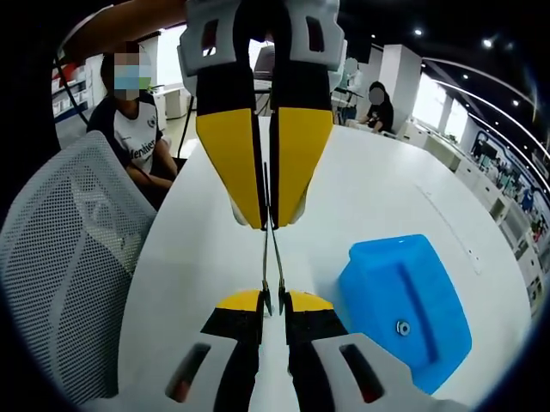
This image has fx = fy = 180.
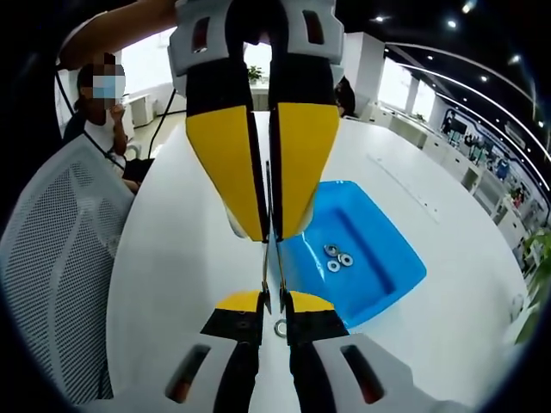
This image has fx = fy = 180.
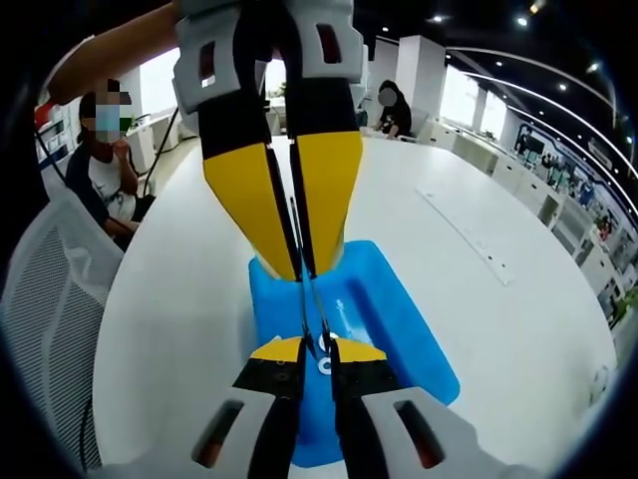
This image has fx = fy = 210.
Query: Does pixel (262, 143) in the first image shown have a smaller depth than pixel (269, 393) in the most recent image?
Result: Nope
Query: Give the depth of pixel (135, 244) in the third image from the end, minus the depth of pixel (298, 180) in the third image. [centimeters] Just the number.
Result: 12.8
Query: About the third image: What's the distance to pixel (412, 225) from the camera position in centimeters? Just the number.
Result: 32.9
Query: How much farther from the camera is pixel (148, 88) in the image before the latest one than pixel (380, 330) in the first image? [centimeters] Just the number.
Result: 255.8
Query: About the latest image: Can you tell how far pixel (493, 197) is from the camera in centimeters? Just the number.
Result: 50.7
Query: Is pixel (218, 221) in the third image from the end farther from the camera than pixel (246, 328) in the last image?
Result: Yep
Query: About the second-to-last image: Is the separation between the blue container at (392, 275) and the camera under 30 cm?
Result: Yep
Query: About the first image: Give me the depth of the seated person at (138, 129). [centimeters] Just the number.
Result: 51.8
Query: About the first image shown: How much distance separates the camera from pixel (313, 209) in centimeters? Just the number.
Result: 26.6
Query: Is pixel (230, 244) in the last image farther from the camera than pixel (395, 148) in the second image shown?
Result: Nope
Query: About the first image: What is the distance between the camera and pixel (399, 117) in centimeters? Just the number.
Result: 173.5
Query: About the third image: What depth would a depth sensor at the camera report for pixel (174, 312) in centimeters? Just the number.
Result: 17.7
